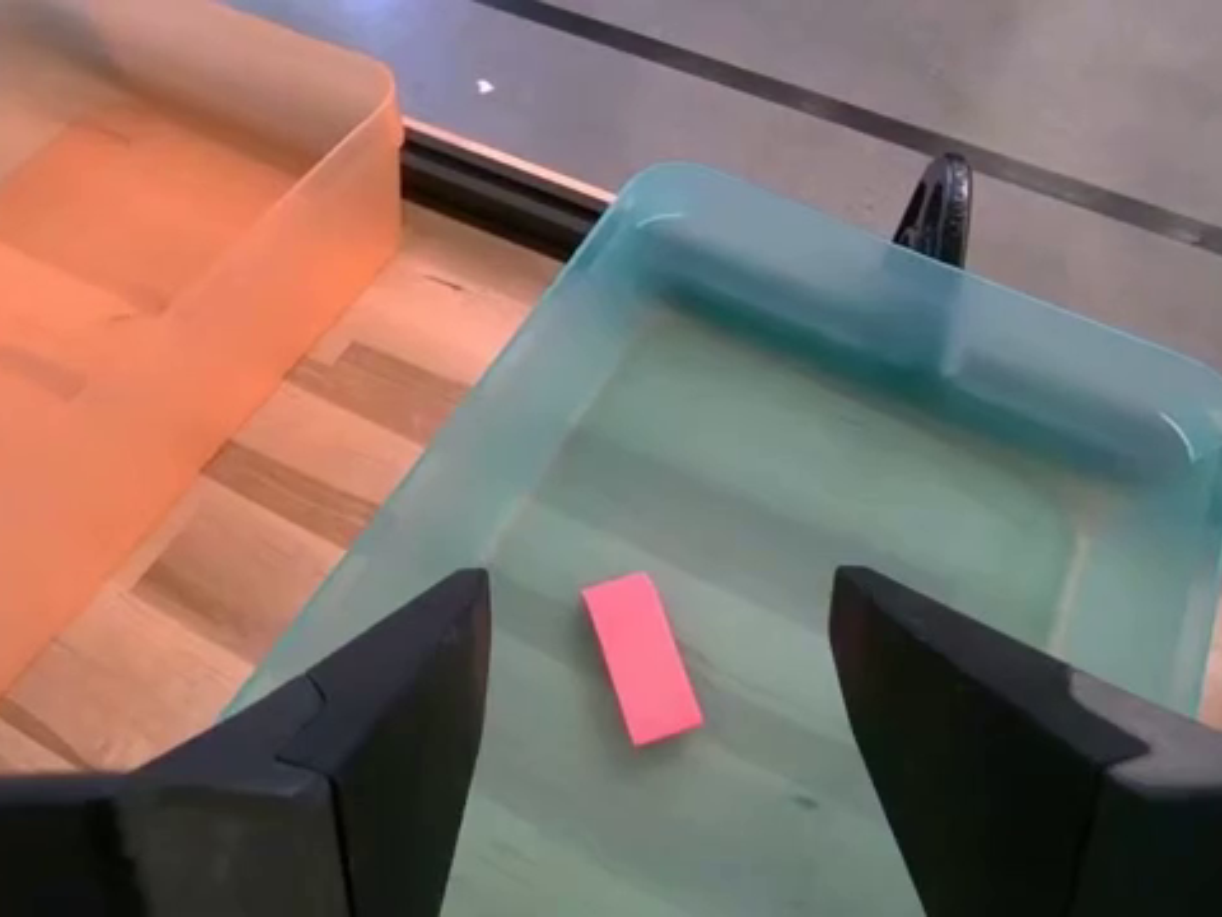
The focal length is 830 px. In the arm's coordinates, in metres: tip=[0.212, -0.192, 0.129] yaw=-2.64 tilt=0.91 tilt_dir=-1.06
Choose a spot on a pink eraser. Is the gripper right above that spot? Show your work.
Pink eraser: pixel (619, 599)
Where the gripper would land: (634, 796)
Offset right in the picture ≈ -0.003 m
Offset up in the picture ≈ 0.054 m
Picture right, in the arm's axes = (cos(yaw), sin(yaw)) = (cos(-2.64), sin(-2.64)) = (-0.877, -0.481)
Picture up, in the arm's axes = (-sin(yaw), cos(yaw)) = (0.481, -0.877)
Move = offset right × picture right + offset up × picture up = -0.003 × (-0.877, -0.481) + 0.054 × (0.481, -0.877) = (0.029, -0.046) m
Target = tip + move = (0.212, -0.192) + (0.029, -0.046) = (0.241, -0.238) m
Length of the move = √(0.029² + (-0.046)²) = 0.054 m
Lined up (within 0.02 m)? 0.054 ≥ 0.02, so no
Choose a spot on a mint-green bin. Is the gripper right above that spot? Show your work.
Mint-green bin: pixel (772, 406)
Where the gripper would land: (634, 796)
Offset right in the picture ≈ 0.052 m
Offset up in the picture ≈ 0.130 m
Picture right, in the arm's axes = (cos(yaw), sin(yaw)) = (cos(-2.64), sin(-2.64)) = (-0.877, -0.481)
Picture up, in the arm's axes = (-sin(yaw), cos(yaw)) = (0.481, -0.877)
Move = offset right × picture right + offset up × picture up = 0.052 × (-0.877, -0.481) + 0.130 × (0.481, -0.877) = (0.017, -0.139) m
Target = tip + move = (0.212, -0.192) + (0.017, -0.139) = (0.229, -0.331) m
Length of the move = √(0.017² + (-0.139)²) = 0.140 m
Lined up (within 0.02 m)? 0.140 ≥ 0.02, so no
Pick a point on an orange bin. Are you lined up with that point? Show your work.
Orange bin: pixel (82, 215)
Where the gripper would land: (634, 796)
Offset right in the picture ≈ -0.223 m
Offset up in the picture ≈ 0.220 m
Picture right, in the arm's axes = (cos(yaw), sin(yaw)) = (cos(-2.64), sin(-2.64)) = (-0.877, -0.481)
Picture up, in the arm's axes = (-sin(yaw), cos(yaw)) = (0.481, -0.877)
Move = offset right × picture right + offset up × picture up = -0.223 × (-0.877, -0.481) + 0.220 × (0.481, -0.877) = (0.301, -0.086) m
Target = tip + move = (0.212, -0.192) + (0.301, -0.086) = (0.513, -0.278) m
Length of the move = √(0.301² + (-0.086)²) = 0.313 m
Lined up (within 0.02 m)? 0.313 ≥ 0.02, so no
